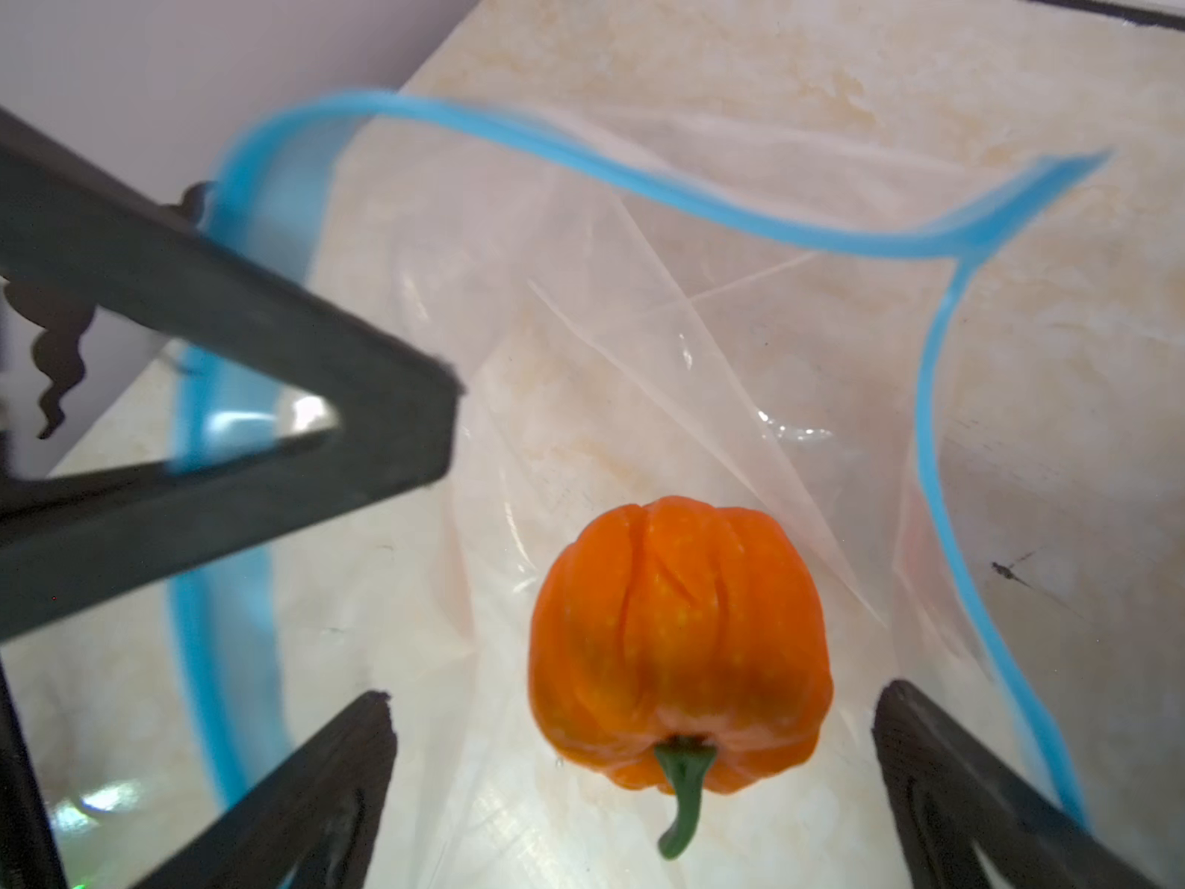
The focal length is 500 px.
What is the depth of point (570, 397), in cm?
29.0
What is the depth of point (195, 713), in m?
0.280
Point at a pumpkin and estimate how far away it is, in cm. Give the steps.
Pixel: (679, 645)
Edges: (553, 748), (804, 563)
Size in pixels = sqrt((804 - 553)**2 + (748 - 563)**2) = 312 px
True size ~ 6.8 cm
Depth = focal length * true size / size in pixels = 500 * 6.8 / 312 = 10.9 cm
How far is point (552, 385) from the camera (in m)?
0.295
